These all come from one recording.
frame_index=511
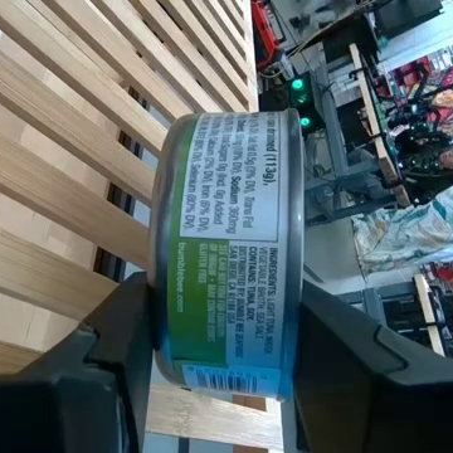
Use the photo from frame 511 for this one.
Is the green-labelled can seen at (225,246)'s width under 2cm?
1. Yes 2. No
2. No
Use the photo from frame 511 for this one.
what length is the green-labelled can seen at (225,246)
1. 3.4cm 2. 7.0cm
2. 7.0cm
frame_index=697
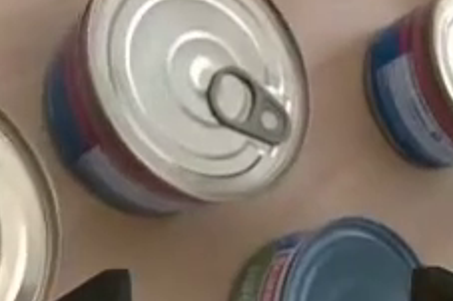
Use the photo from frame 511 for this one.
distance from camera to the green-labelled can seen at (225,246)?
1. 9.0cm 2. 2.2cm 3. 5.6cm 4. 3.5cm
1. 9.0cm
